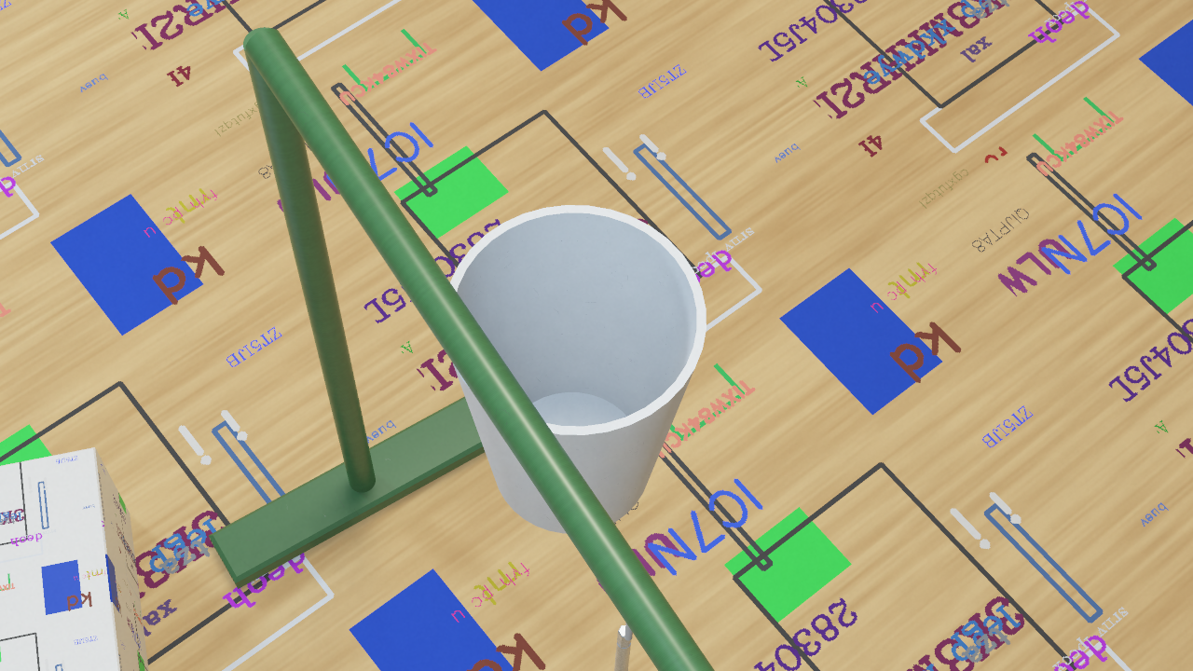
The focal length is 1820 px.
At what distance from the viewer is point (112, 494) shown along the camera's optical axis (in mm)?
884

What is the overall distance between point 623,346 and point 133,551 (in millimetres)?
379

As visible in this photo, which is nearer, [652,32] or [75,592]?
[75,592]

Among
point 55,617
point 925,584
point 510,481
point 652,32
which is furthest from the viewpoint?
point 652,32

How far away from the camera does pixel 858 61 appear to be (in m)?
1.077

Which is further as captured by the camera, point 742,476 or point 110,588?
point 742,476

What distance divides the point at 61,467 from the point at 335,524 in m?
0.140

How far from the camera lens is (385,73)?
3.498 ft

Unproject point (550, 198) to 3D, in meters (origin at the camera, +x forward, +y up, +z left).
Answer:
(1.027, 0.078, 0.026)

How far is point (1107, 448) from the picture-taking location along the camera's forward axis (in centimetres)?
96.0

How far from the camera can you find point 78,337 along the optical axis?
0.978 metres

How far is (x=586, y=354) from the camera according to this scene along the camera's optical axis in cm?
66.0

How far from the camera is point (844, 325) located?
39.04 inches

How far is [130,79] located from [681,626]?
664 mm

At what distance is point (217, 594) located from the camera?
911mm

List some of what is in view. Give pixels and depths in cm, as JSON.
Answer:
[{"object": "cup", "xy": [585, 344], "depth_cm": 65.5}]

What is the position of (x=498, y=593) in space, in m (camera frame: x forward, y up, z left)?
(0.914, -0.130, 0.049)

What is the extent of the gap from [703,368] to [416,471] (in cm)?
16.5
